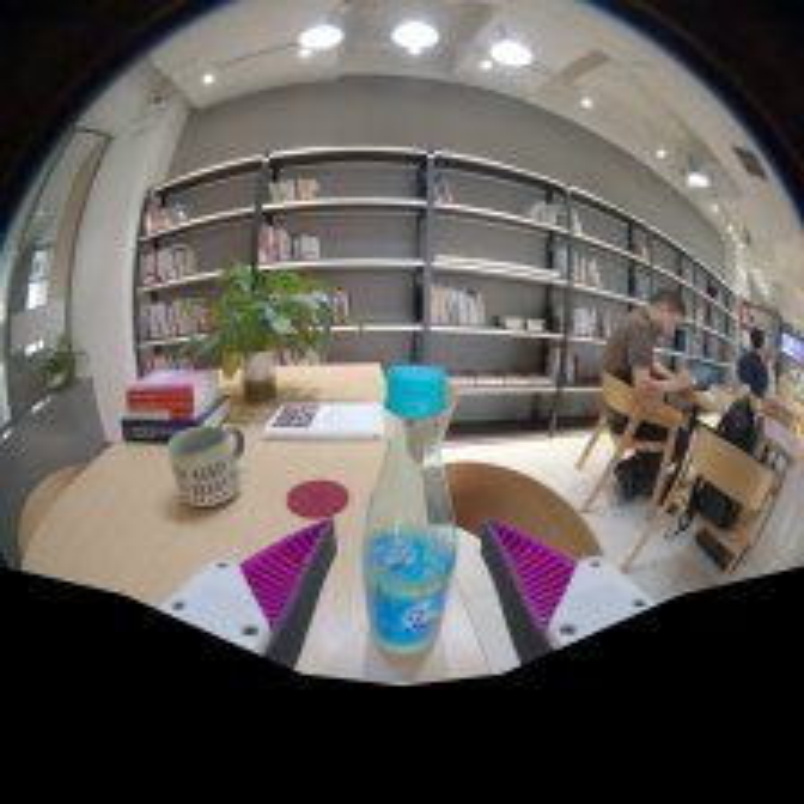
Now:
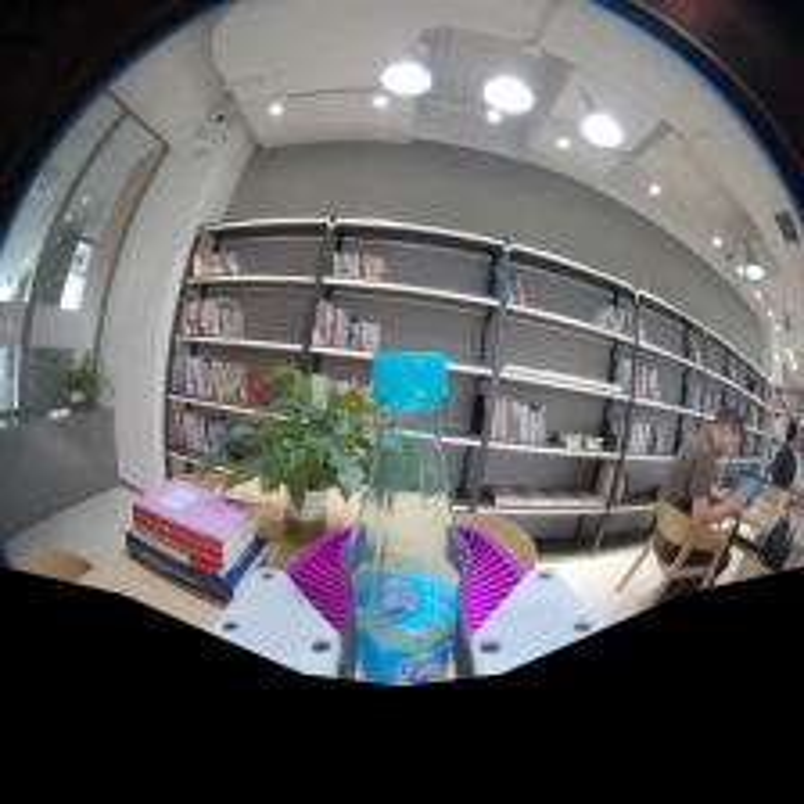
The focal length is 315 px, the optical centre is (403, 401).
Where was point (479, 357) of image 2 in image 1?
[414, 252]
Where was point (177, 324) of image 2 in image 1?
[137, 280]
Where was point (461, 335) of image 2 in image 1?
[395, 235]
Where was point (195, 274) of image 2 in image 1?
[147, 231]
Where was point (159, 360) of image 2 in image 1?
[126, 316]
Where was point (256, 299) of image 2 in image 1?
[205, 238]
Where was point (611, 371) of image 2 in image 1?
[549, 260]
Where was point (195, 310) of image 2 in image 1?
[151, 262]
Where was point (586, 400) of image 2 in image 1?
[525, 286]
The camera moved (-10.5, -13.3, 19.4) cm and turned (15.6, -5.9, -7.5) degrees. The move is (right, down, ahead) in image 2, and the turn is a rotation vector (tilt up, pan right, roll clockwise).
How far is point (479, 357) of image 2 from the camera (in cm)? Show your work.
Same point in image 1: (414, 252)
Lens distortion: too large to triangulate
Depth ≈ 204.1 cm
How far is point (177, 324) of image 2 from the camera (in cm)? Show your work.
Same point in image 1: (137, 280)
Lens distortion: too large to triangulate
Depth ≈ 172.8 cm
